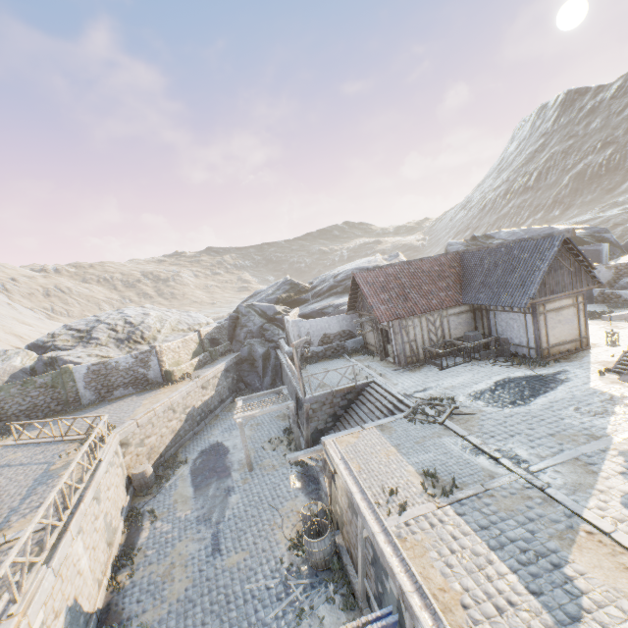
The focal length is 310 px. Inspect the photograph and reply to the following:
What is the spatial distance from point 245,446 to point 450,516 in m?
11.5

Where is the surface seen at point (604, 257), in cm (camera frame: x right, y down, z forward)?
(2542, -493, 2744)

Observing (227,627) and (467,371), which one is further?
(467,371)

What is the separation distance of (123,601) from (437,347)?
1745cm

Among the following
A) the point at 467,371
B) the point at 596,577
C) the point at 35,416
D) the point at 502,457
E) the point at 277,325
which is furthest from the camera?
the point at 277,325

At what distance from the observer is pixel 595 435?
370 inches

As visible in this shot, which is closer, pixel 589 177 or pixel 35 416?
pixel 35 416

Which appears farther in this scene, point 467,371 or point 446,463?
point 467,371

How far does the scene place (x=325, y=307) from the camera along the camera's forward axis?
32625mm

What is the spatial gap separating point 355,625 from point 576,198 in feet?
331

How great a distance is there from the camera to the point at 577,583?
18.4ft

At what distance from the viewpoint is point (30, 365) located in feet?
83.8

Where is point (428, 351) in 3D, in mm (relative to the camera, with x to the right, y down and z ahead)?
(6593, 2179, 18109)

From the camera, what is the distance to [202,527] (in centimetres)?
1332

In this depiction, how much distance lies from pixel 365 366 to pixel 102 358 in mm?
22147

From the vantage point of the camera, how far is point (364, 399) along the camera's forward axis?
1673 cm

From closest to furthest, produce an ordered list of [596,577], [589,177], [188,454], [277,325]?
1. [596,577]
2. [188,454]
3. [277,325]
4. [589,177]

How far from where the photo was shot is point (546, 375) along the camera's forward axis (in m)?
13.9

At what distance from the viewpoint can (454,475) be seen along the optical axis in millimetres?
8891

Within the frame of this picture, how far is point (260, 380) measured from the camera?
29.3 metres

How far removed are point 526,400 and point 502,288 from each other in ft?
21.2

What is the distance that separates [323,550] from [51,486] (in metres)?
11.1

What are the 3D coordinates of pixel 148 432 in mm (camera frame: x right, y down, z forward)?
(-9857, 7049, 18719)
